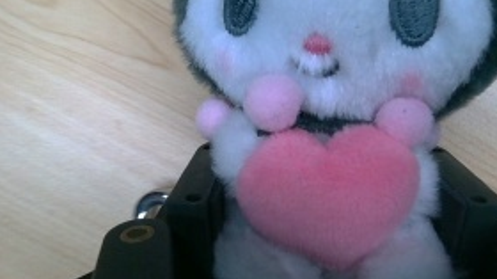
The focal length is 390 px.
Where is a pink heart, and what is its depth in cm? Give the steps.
Position in the image: (325, 194)
Opposite edges: (263, 144), (393, 230)
Size in pixels = sqrt((393 - 263)^2 + (230 - 144)^2) = 156 px
Actual size: about 2.8 cm
Depth = focal length * actual size / size in pixels = 390 * 2.8 / 156 = 7.0 cm
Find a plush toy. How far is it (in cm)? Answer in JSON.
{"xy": [311, 47], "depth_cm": 6.8}
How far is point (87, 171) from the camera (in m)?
0.145
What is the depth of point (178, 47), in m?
0.141
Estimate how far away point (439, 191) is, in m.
0.080
